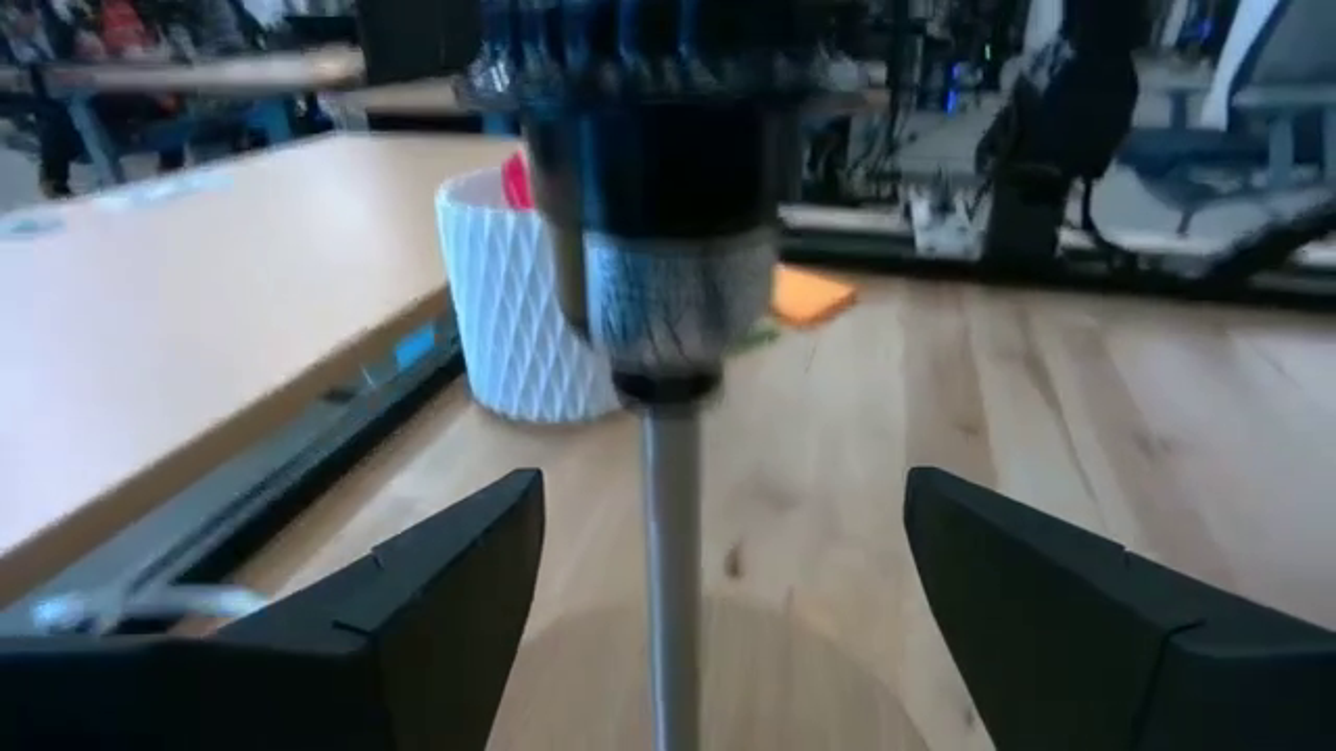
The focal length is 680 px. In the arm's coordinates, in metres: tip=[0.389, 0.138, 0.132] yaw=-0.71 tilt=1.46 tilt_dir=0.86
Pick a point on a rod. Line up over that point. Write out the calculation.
Rod: at (669, 545)
Going straight down, the gripper lands at: (734, 499)
Offset right in the picture ≈ -0.011 m
Offset up in the picture ≈ 0.011 m (measured in the arm's xy plane; from this camera angle, the point appears below the landing spot)
Picture right, in the arm's axes = (cos(yaw), sin(yaw)) = (cos(-0.71), sin(-0.71)) = (0.758, -0.652)
Picture up, in the arm's axes = (-sin(yaw), cos(yaw)) = (0.652, 0.758)
Move = offset right * picture right + offset up * picture up = -0.011 * (0.758, -0.652) + 0.011 * (0.652, 0.758) = (-0.001, 0.016) m
New position = tip + move = (0.389, 0.138) + (-0.001, 0.016) = (0.388, 0.154) m
Length of the move = sqrt((-0.001)^2 + 0.016^2) = 0.016 m
Lined up before moving (within 0.02 m)? 0.016 < 0.02, so yes
